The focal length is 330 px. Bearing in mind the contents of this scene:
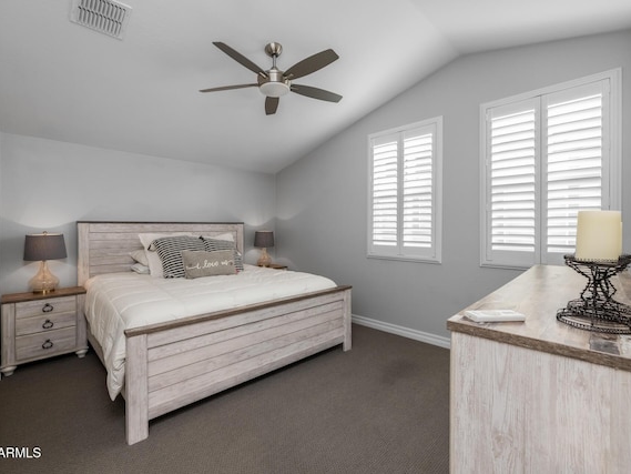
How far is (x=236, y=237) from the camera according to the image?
15.5ft

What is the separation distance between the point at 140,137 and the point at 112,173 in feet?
1.89

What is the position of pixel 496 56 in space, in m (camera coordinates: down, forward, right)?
(-1.68, 3.01, 1.68)

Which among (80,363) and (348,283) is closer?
(80,363)

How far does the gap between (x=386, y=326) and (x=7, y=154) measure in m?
4.27

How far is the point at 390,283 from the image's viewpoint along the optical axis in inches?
150

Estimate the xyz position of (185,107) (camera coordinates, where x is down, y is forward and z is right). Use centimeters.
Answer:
(-128, 323, -128)

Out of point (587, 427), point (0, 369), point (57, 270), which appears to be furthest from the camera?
point (57, 270)

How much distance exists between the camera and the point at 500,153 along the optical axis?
295cm

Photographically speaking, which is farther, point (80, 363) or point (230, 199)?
point (230, 199)

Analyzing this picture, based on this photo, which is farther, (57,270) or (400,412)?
(57,270)

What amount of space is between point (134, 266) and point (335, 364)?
2438 millimetres

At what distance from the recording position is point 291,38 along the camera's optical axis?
2.57 meters

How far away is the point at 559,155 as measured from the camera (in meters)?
2.63

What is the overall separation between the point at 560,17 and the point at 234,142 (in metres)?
3.31

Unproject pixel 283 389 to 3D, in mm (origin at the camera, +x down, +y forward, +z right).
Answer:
(1184, 2532, -250)

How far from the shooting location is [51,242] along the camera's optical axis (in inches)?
118

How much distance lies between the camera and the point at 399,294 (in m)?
3.74

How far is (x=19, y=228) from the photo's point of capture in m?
3.18

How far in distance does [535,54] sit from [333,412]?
333cm

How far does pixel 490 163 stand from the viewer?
3013 millimetres

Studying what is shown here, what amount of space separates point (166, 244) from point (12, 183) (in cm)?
150

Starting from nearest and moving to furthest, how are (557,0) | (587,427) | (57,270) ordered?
(587,427) < (557,0) < (57,270)
